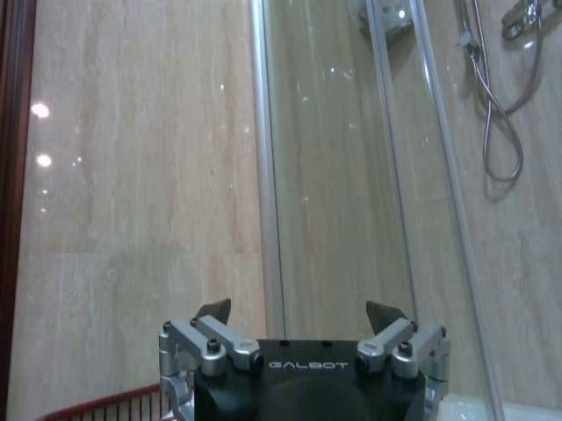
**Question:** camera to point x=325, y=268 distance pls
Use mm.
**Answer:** Roughly 653 millimetres.

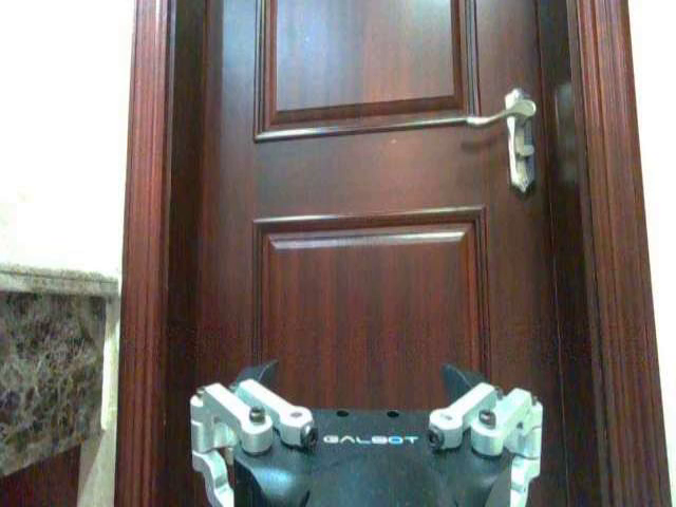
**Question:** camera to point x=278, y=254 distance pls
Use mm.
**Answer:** Roughly 666 millimetres.

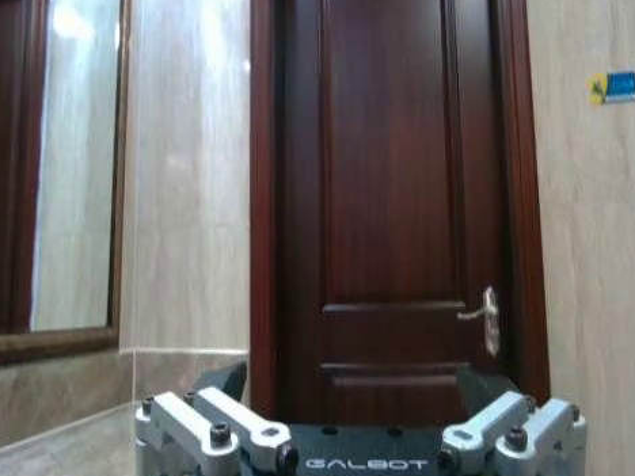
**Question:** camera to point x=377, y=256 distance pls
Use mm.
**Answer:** Roughly 1345 millimetres.

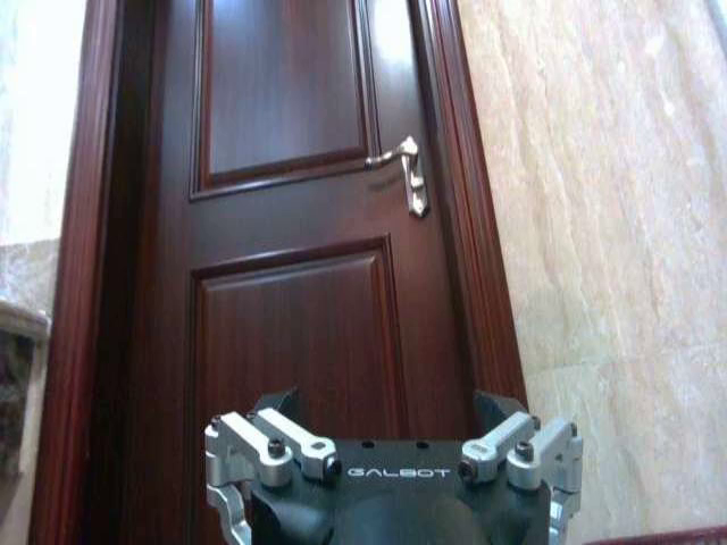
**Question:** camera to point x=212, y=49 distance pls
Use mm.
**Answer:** Roughly 930 millimetres.

